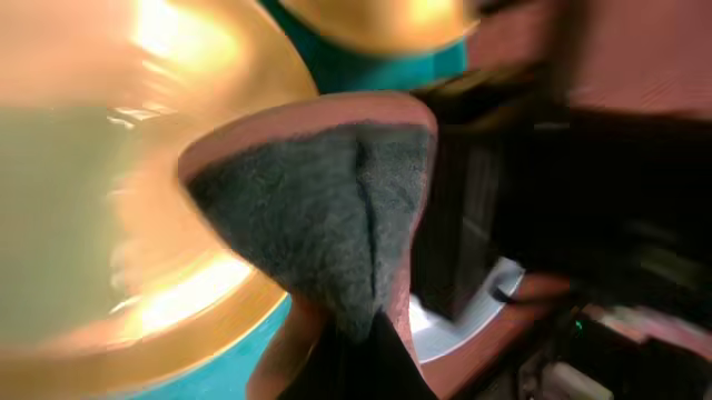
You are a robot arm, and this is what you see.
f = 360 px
Depth of point (250, 53) from the viewer? In inches, please. About 6.1 in
Point (205, 332) nearer to the lens than point (413, 269)? No
How far is point (246, 340) from where the picture was taken? In inches, please. About 8.1 in
For this image, is point (654, 120) less than 7 in away from the camera? Yes
Estimate the distance between the camera and point (406, 373). In inches, please. About 2.4 in
Could you tell me how far apart point (406, 373) and point (167, 192) really are? In inches, please. About 5.4 in
Taking 9 in as the threshold, is point (167, 192) beyond it from the camera? No
